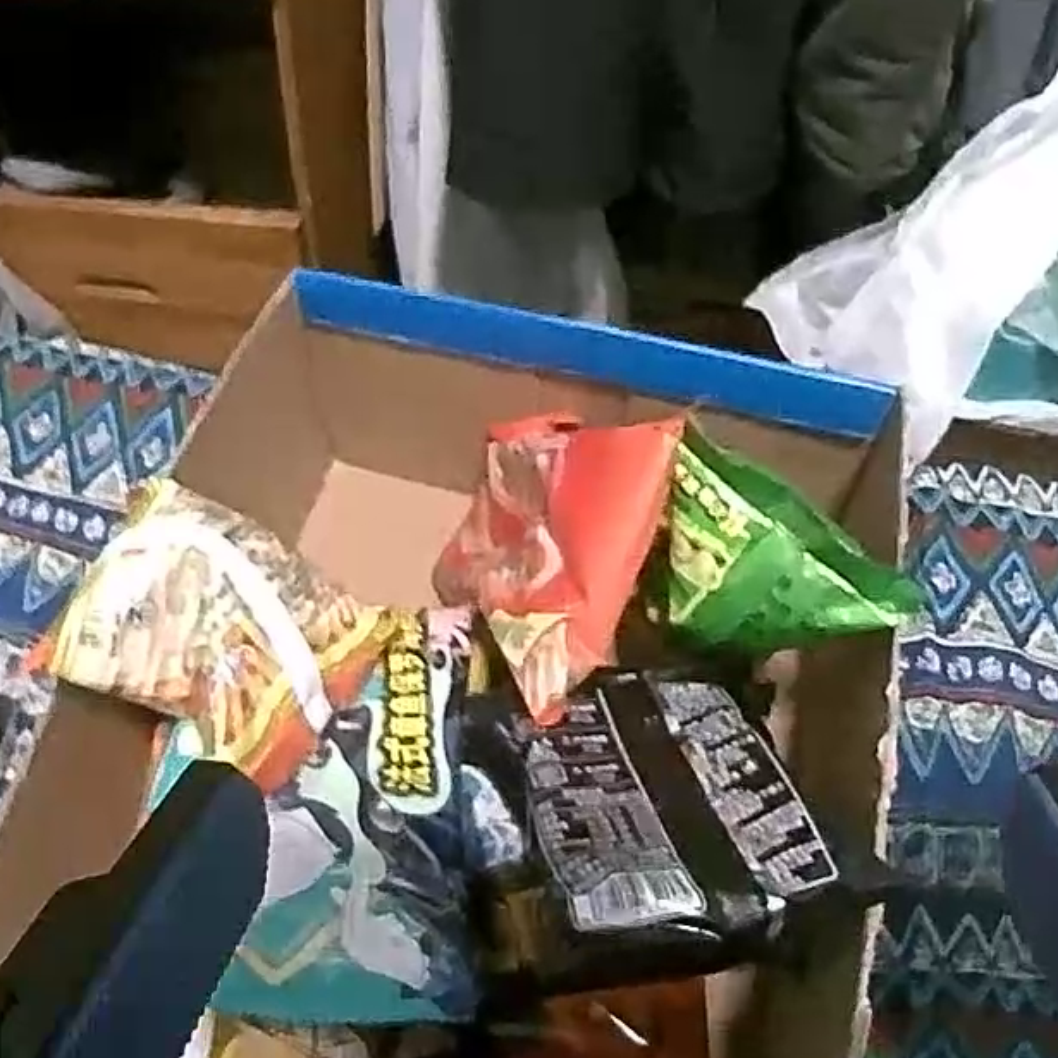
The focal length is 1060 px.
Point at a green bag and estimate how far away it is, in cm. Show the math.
Location: (756, 558)
Edge pixels: (725, 651), (813, 503)
Size in pixels = sqrt((813 - 725)^2 + (651 - 503)^2) = 172 px
True size: about 5.1 cm
Distance from the camera = focal length * true size / size in pixels = 1060 * 5.1 / 172 = 31.4 cm
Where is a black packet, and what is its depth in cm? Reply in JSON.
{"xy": [652, 824], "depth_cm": 25.1}
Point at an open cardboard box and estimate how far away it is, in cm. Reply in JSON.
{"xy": [601, 343], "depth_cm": 36.0}
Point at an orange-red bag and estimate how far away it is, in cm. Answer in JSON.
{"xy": [566, 532], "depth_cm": 30.3}
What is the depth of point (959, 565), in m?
0.43
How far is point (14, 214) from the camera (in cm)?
79.8
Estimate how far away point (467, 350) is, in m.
0.37
